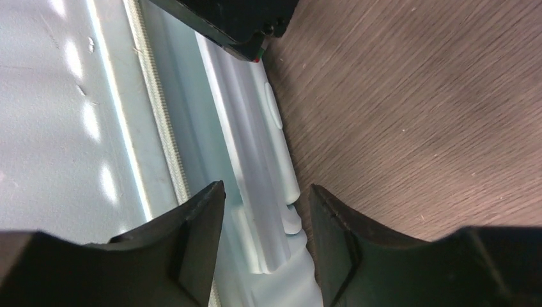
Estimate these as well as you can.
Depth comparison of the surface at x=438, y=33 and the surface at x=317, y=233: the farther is the surface at x=438, y=33.
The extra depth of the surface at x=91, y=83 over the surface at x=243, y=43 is 5 cm.
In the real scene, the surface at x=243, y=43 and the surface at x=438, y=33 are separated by 15 cm, point to point.
